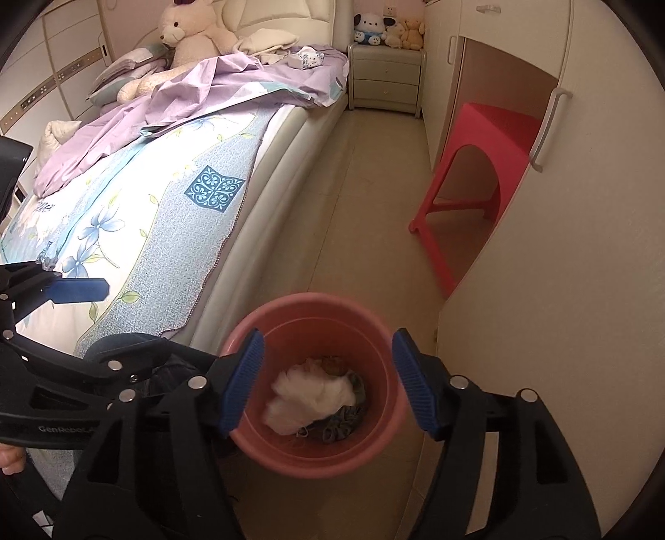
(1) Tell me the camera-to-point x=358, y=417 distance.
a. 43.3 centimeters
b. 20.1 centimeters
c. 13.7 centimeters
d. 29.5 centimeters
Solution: a
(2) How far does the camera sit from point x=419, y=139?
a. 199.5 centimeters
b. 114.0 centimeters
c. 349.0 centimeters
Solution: b
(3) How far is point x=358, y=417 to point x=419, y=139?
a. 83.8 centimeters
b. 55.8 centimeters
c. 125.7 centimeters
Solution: c
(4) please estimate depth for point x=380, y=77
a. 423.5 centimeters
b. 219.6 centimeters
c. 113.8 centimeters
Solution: c
